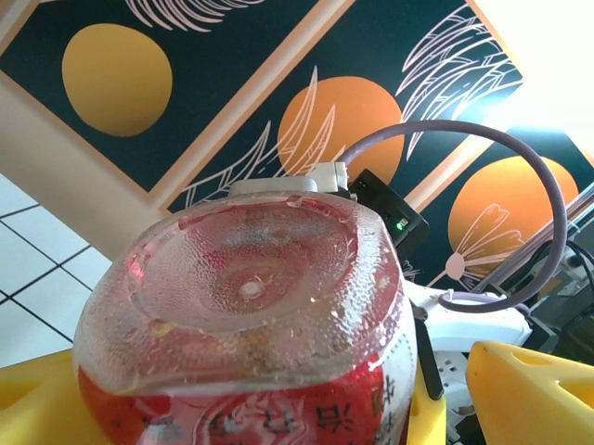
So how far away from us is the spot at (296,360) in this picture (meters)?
0.059m
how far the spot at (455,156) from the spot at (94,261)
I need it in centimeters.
65.1cm
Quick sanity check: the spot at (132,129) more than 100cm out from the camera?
no
